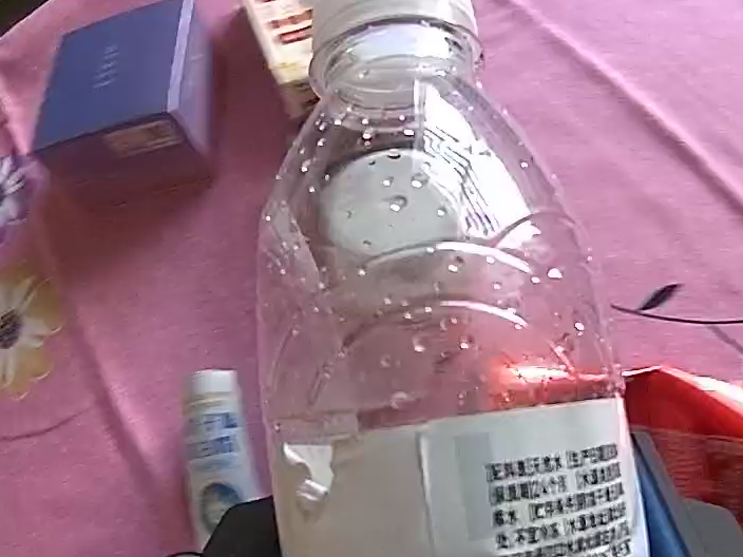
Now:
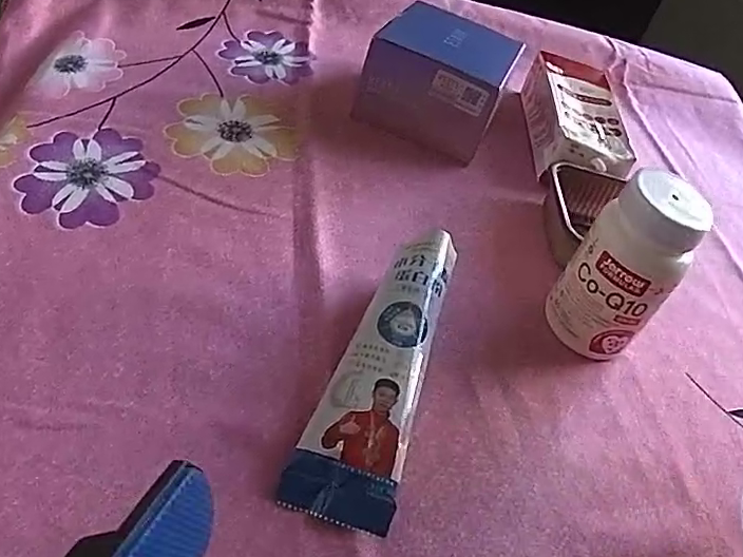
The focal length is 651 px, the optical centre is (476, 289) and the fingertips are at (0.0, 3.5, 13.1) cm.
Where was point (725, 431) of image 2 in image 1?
[641, 342]
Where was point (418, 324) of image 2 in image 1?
[227, 504]
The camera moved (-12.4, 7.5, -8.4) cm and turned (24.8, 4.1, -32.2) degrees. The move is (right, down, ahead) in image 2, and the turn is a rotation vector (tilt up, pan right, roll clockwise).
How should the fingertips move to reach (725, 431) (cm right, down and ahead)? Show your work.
Match in image 1: (641, 342)
Lens distortion: large, but it has little effect on this depth
Without the rotation = (641, 342) rotated by (-24.8, -4.1, 32.2) degrees = (470, 723)
Shift in y = 723 - 431 = 292 px
Pixels from centre = 723 - 289 = 434 px
Depth = (focal length * move down - pixels from centre * move ahead) / shift = (651 * 7.5 - 434 * (-8.4)) / 292 = (4882.5 - (-3645.6)) / 292 = 8528.1 / 292 = 29.2 cm
Right of the camera: about 12.0 cm
Down from the camera: about 6.9 cm
From the fingertips = (right, down, depth) - fingertips = (12.0, 6.9, 29.2) - (0.0, 3.5, 13.1) = (12.0, 3.4, 16.1) cm
Between the fingers? no
